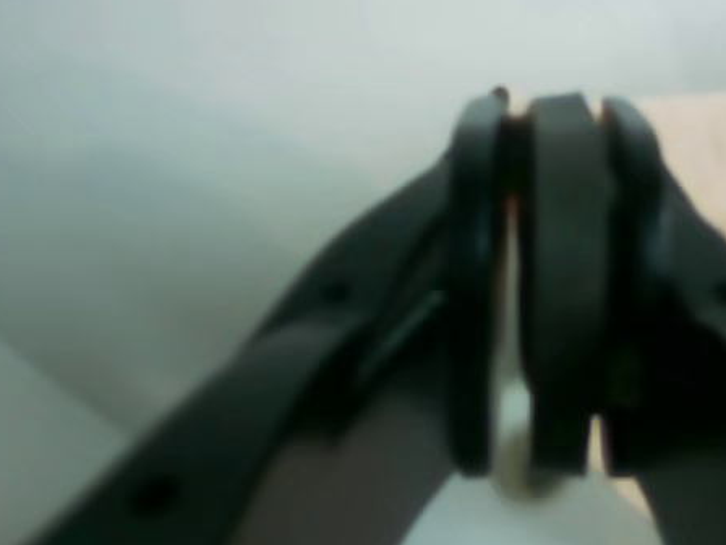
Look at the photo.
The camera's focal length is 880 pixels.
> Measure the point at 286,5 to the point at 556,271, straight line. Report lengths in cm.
The distance is about 34cm.
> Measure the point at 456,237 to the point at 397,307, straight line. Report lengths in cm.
The distance is about 1cm.
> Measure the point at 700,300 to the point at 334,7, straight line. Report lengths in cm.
The distance is about 34cm.
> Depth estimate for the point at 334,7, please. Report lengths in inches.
16in.
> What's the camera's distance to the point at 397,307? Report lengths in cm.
It's about 9cm away.
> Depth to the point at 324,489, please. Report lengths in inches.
That's 3in.
